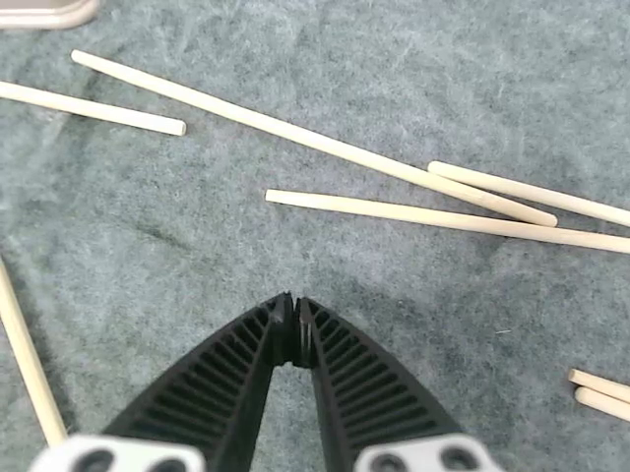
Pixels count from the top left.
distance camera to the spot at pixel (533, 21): 19 centimeters
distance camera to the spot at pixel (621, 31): 19 centimeters
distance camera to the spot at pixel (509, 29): 19 centimeters
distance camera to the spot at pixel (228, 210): 17 centimeters
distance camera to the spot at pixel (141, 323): 15 centimeters
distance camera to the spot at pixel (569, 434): 15 centimeters
